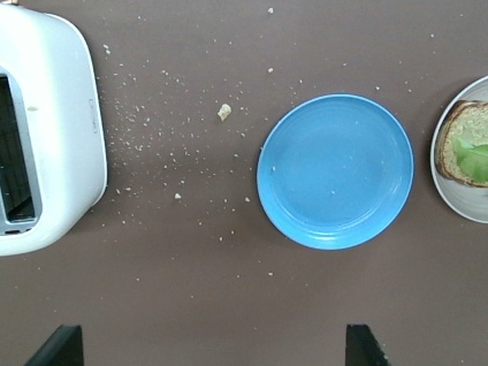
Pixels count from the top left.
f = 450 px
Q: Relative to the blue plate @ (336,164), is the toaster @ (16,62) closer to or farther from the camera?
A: Closer
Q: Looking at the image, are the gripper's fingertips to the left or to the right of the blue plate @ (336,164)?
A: Left
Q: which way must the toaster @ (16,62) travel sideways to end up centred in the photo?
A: Right
